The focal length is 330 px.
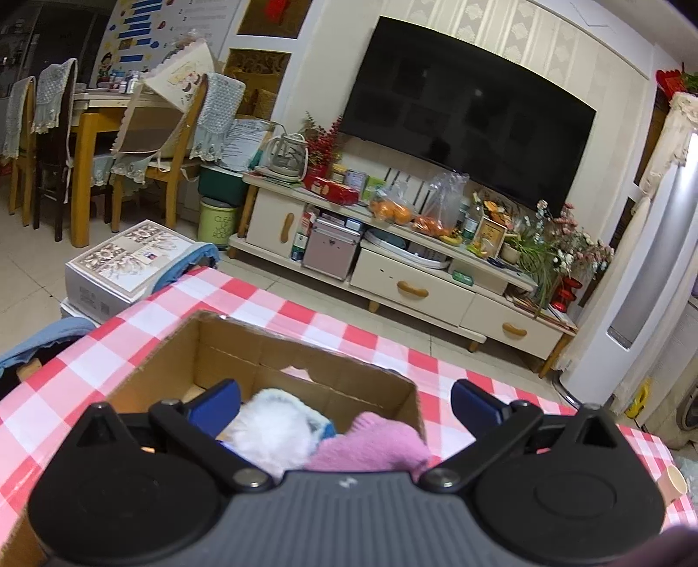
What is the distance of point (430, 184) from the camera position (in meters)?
1.387

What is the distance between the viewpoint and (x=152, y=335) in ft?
1.161

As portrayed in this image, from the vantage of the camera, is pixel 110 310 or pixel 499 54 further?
pixel 499 54

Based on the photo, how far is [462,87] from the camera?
1198 millimetres

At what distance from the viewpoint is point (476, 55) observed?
1.108m

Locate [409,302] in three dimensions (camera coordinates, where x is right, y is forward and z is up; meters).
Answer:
(0.276, 1.419, 0.012)

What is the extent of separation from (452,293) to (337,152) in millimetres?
883

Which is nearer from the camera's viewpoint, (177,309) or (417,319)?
(177,309)

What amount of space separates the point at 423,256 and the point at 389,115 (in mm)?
691

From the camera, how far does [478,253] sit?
1.346m

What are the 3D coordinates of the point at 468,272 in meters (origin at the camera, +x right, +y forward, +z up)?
(0.541, 1.373, 0.145)

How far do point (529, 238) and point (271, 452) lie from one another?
1.600m

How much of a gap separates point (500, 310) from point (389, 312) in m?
0.521

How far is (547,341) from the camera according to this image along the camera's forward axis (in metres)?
1.371

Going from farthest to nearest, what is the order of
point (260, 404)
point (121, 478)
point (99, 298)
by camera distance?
point (99, 298) > point (260, 404) > point (121, 478)

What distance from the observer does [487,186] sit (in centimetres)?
137.9

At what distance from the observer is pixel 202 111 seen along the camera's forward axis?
1.105 m
